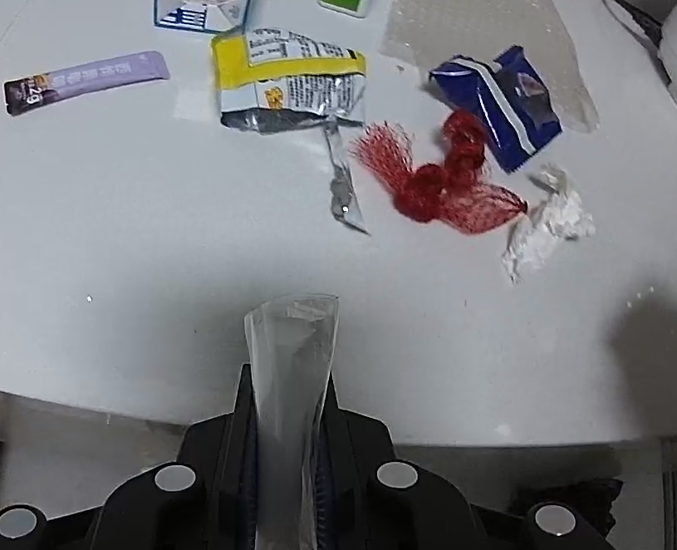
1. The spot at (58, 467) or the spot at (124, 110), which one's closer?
the spot at (124, 110)
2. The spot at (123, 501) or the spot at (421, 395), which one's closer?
the spot at (123, 501)
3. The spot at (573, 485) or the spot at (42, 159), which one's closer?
the spot at (42, 159)
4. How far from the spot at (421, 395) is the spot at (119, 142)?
around 208 millimetres
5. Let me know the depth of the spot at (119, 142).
around 258 millimetres
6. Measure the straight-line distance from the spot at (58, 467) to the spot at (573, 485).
around 1073 millimetres
